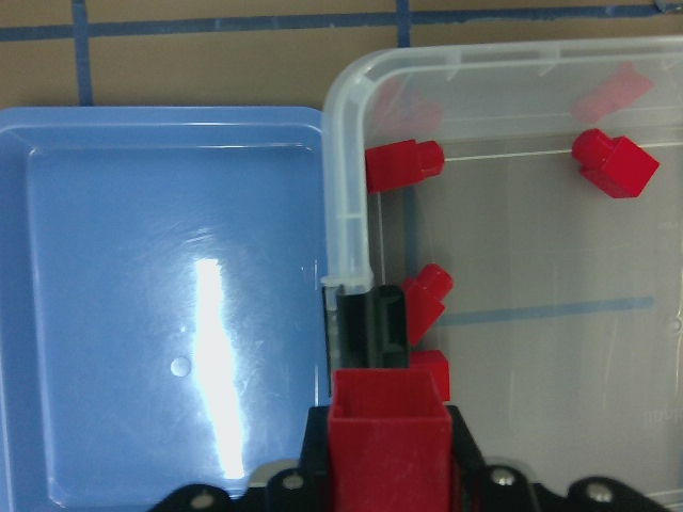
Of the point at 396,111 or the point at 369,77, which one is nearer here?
the point at 369,77

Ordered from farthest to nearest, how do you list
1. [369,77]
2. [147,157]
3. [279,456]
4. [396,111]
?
1. [279,456]
2. [147,157]
3. [396,111]
4. [369,77]

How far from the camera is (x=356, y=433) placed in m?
0.133

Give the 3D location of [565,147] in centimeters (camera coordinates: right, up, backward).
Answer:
(17.5, 8.8, -39.3)

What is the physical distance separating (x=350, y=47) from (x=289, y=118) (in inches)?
3.20

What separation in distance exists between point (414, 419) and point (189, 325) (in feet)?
0.952

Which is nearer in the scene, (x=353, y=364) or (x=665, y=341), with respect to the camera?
(x=353, y=364)

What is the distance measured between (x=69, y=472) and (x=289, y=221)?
0.872ft

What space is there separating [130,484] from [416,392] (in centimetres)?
33.4

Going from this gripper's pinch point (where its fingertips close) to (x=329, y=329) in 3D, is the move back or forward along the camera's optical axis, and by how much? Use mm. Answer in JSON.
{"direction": "forward", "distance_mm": 66}

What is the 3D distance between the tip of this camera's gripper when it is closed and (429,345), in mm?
249

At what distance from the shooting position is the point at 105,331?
38.4 cm

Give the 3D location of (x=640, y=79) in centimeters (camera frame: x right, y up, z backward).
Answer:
(15.8, 9.5, -26.3)

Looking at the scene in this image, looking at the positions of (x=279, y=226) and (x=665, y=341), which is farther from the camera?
(x=665, y=341)

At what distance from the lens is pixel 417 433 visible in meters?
0.133

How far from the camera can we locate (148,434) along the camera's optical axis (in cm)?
39.5

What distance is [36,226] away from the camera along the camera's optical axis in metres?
0.372

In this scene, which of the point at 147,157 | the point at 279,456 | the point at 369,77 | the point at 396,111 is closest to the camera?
the point at 369,77

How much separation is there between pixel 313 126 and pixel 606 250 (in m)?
0.259

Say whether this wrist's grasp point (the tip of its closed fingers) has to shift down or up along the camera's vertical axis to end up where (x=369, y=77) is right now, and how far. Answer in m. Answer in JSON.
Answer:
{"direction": "up", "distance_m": 0.136}

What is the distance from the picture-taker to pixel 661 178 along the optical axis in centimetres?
40.3

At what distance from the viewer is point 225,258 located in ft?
1.266

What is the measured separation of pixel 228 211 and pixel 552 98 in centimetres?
23.7

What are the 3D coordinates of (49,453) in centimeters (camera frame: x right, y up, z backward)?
(-23.3, -15.5, -38.9)

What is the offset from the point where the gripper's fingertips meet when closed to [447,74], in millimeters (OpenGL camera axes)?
(34, 140, -61)

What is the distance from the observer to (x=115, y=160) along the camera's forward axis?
1.218 feet

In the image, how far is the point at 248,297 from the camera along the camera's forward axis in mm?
390
